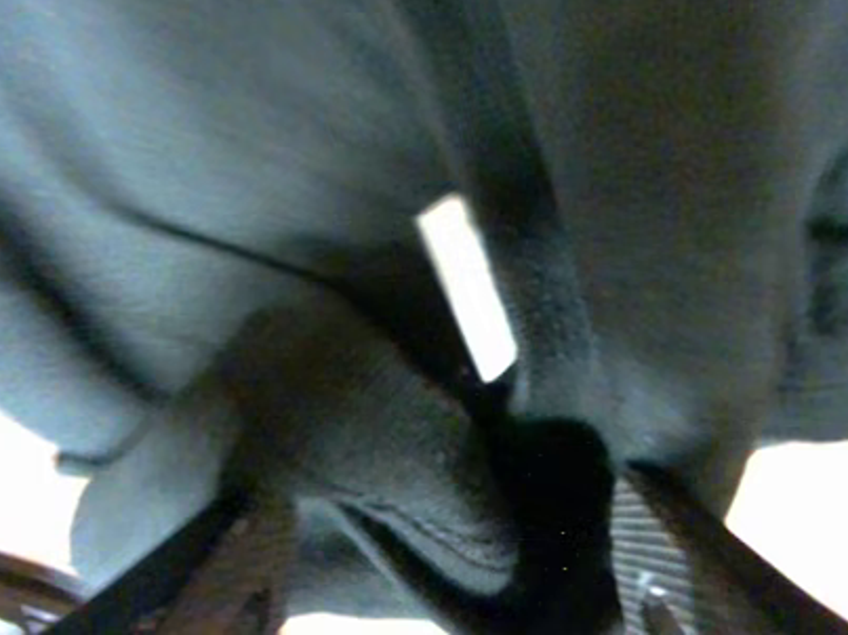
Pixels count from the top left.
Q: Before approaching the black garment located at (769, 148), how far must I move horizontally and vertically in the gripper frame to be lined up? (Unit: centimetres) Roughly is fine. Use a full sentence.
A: To center the black garment located at (769, 148) on the tool axis, the gripper moves 6 cm right and 4 cm up.
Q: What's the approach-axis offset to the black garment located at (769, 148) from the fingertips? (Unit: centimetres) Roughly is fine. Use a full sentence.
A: The forward offset of the black garment located at (769, 148) from the gripper's fingertips along the tool axis is 6 cm.
